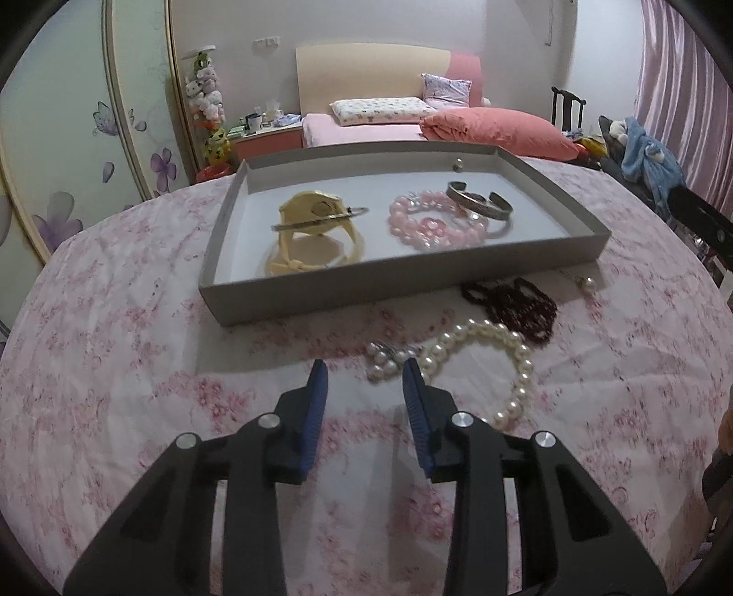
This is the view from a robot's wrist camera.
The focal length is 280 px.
The image puts the spot at pixel 294,407 at a depth of 82 millimetres.
From the lens, the flowered desk at 137,357 is about 141 millimetres away.
Of the spot at pixel 577,216 and the grey tray at 320,293, the one nearer the lens is the grey tray at 320,293.
From the lens, the spot at pixel 515,231 is about 228 millimetres away.
Going straight from the flowered desk at 137,357 to the grey tray at 320,293 covers 137 millimetres.
The spot at pixel 140,198 and the spot at pixel 428,62 differ in depth, and the closer of them is the spot at pixel 140,198.
Looking through the camera, the spot at pixel 295,404 is about 84 millimetres away.
The distance from the camera to the spot at pixel 570,376 comes out to 132 millimetres.
